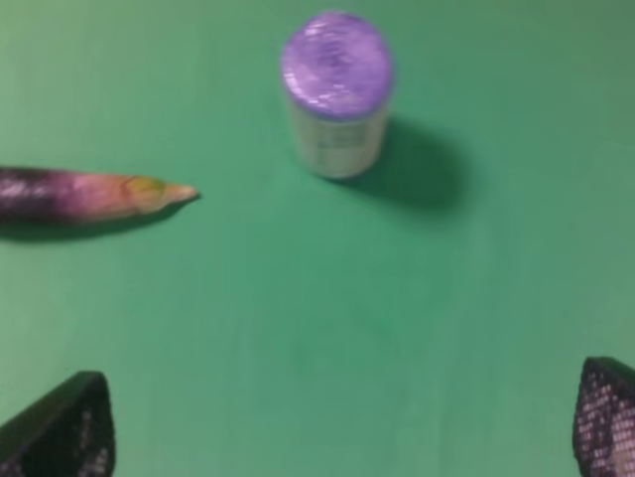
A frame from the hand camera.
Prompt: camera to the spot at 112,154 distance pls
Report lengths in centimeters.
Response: 44.8 cm

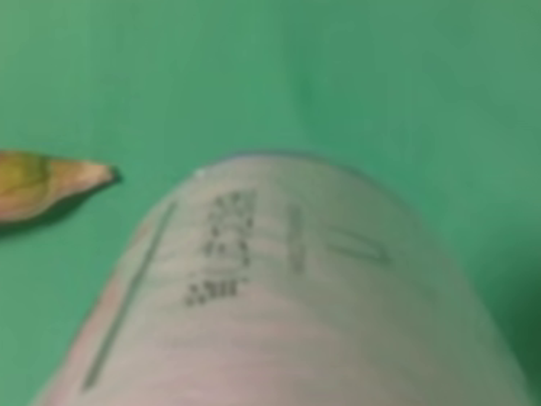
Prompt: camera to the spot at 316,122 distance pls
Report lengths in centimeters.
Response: 31.1 cm

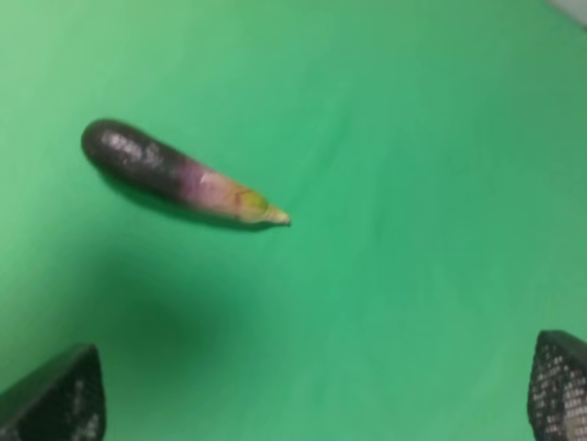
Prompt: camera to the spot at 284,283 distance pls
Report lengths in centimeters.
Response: 45.5 cm

